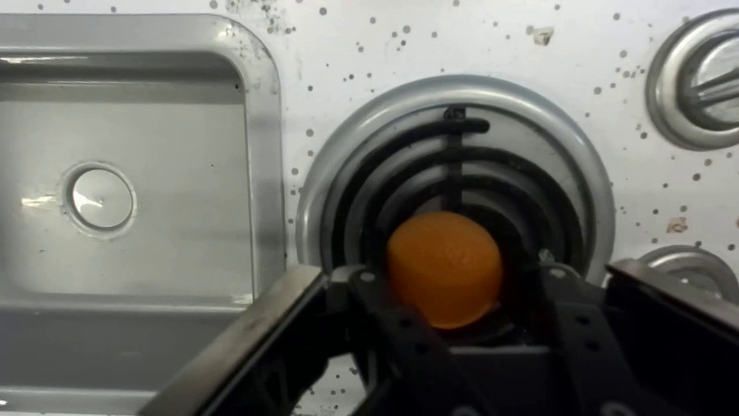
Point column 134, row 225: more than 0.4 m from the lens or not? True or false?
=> False
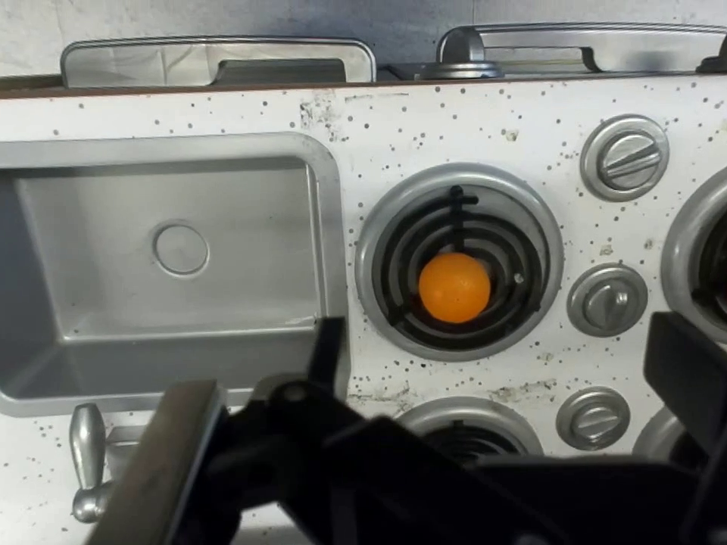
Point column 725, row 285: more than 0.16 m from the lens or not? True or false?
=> True
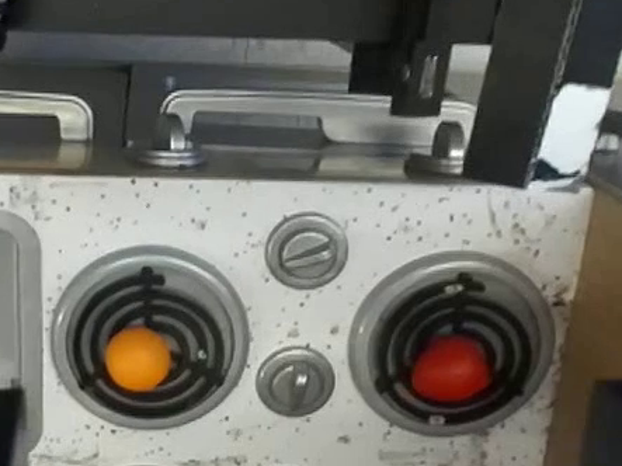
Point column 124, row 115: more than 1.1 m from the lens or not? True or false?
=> False
